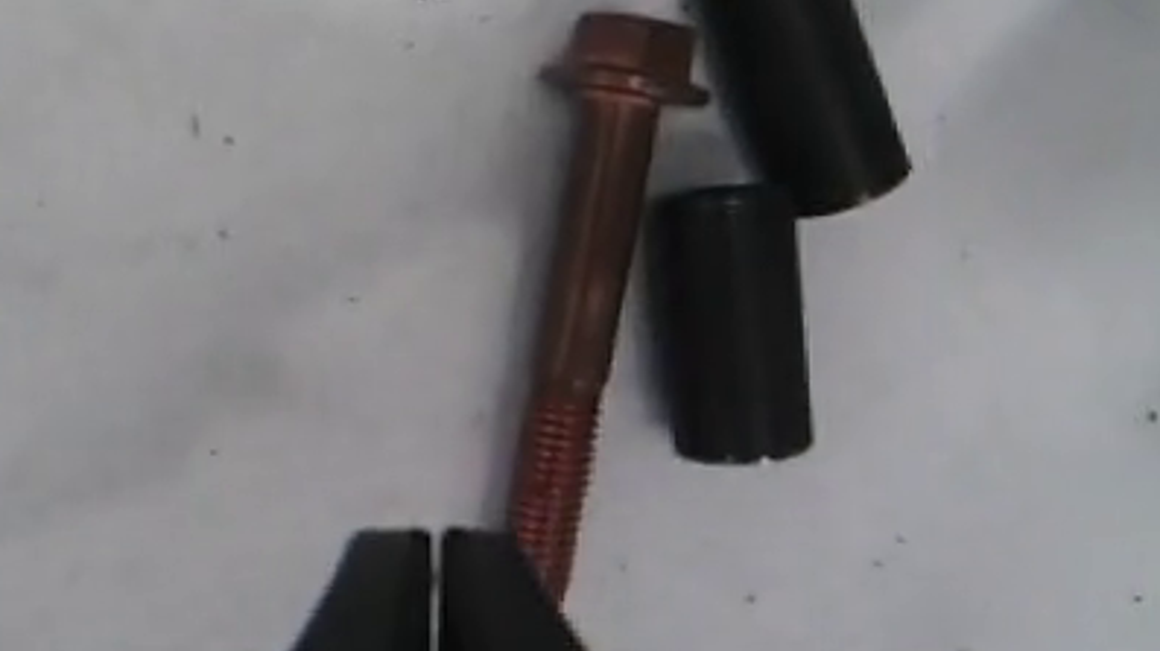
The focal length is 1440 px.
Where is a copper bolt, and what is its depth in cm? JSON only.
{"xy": [597, 296], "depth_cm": 17.4}
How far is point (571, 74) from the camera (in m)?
0.175
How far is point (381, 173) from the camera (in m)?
0.170
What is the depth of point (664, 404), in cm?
18.8
